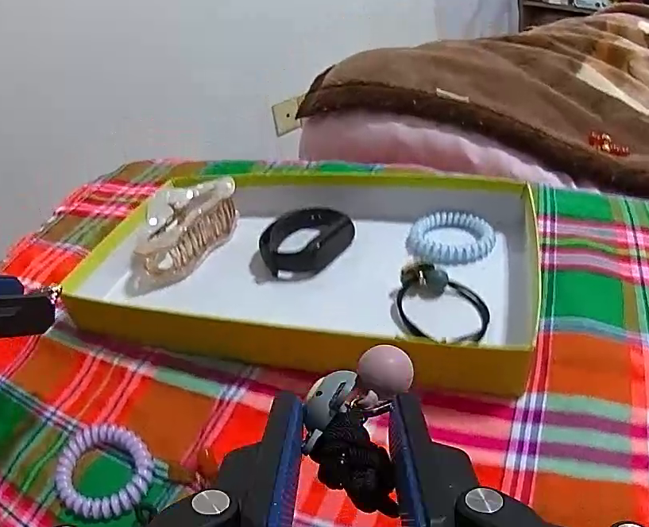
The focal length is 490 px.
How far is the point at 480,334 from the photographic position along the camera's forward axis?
0.239 m

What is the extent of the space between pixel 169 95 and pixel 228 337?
982mm

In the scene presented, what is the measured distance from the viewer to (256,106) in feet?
4.086

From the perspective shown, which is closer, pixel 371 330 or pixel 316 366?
pixel 316 366

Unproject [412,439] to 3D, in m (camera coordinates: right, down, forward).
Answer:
(0.018, 0.037, 0.097)

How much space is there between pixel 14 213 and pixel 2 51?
0.343 metres

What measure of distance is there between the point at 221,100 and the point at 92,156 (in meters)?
0.357

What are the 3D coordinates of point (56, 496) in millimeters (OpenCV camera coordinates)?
(-134, 113, 195)

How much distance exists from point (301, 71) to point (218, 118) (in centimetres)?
29.3

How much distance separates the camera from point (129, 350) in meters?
0.274

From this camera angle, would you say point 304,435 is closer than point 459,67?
Yes

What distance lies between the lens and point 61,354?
28.0 cm

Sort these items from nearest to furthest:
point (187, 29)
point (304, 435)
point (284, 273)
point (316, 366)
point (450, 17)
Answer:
point (304, 435) → point (316, 366) → point (284, 273) → point (187, 29) → point (450, 17)

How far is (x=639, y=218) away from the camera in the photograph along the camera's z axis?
0.301 m

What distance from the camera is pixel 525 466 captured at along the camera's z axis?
0.177 meters

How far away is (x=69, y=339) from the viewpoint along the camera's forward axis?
29.0 centimetres

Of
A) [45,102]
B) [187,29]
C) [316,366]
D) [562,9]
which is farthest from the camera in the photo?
[562,9]

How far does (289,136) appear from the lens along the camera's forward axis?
4.461 ft

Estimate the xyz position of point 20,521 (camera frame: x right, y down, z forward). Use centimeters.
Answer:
(-15.3, 12.5, 18.4)

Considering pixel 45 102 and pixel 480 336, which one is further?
pixel 45 102

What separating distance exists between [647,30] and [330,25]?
2.849 feet

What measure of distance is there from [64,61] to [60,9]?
11.5 cm

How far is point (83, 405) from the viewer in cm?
24.4
